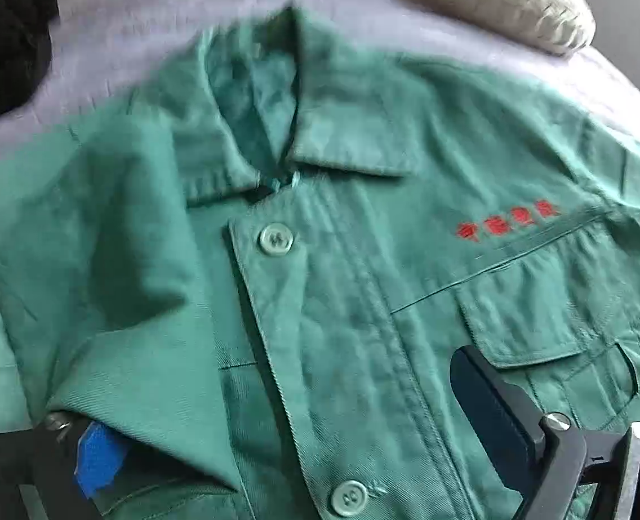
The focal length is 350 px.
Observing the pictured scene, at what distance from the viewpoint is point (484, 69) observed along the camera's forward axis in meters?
0.221

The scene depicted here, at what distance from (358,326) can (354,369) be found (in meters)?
0.018

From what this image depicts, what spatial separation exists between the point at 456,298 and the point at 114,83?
25.9cm

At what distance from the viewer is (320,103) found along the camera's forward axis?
0.195 meters

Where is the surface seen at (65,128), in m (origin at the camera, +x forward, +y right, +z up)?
(0.160, -0.158, 0.080)

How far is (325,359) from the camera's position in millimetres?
128

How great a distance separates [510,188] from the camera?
0.578 feet

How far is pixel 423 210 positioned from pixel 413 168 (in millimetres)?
28

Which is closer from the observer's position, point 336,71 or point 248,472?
point 248,472

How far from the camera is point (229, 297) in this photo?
0.442 ft

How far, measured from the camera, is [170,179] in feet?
0.454

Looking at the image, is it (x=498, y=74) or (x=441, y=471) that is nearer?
(x=441, y=471)

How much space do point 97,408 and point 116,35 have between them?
0.378 metres

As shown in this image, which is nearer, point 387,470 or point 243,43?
point 387,470

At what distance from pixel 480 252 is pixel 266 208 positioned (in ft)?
0.346

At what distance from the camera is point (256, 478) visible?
0.341ft

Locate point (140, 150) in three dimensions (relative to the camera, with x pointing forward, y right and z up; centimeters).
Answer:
(13.3, -8.0, 4.8)

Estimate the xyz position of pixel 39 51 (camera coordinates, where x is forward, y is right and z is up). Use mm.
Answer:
(216, -289, 212)

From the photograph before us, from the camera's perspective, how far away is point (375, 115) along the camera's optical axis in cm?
19.4

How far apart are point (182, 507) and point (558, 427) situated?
121 mm

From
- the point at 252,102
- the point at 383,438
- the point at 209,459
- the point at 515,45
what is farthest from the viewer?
the point at 515,45

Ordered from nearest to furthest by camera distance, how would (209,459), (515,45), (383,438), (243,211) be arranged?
(209,459)
(383,438)
(243,211)
(515,45)

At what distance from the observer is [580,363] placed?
136mm
